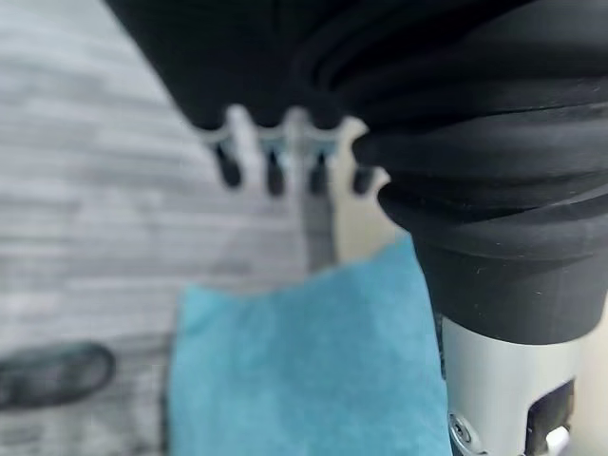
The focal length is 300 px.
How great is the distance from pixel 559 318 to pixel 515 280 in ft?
0.04

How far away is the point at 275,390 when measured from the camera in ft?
0.88

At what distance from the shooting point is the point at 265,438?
9.51 inches

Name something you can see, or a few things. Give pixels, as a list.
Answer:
- blue cushion (304,371)

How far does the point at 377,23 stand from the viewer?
5.5cm

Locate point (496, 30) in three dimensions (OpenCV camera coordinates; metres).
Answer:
(0.028, -0.032, 0.045)

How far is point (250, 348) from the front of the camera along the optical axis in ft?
1.05

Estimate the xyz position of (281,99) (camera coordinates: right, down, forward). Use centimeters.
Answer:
(-0.9, -4.7, 9.7)

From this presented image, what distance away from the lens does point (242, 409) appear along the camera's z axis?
272mm

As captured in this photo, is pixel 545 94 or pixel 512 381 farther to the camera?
pixel 512 381

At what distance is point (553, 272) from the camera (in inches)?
2.47

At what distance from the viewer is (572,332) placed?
0.07m

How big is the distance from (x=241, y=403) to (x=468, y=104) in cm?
29.7

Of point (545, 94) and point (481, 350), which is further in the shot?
point (481, 350)

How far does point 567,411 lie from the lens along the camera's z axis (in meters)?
0.09

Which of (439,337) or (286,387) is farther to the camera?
(286,387)

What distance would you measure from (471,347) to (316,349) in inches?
8.21
